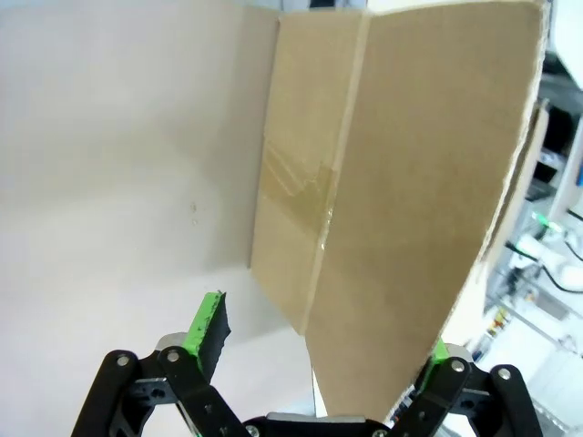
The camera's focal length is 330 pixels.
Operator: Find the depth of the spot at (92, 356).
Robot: It's about 28.1 centimeters away.
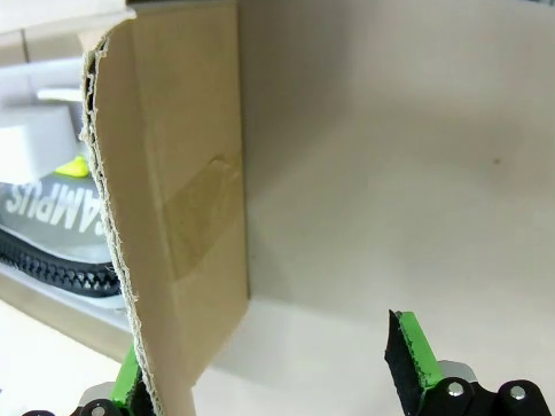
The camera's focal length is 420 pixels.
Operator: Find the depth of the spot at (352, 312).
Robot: It's about 32.3 centimeters away.
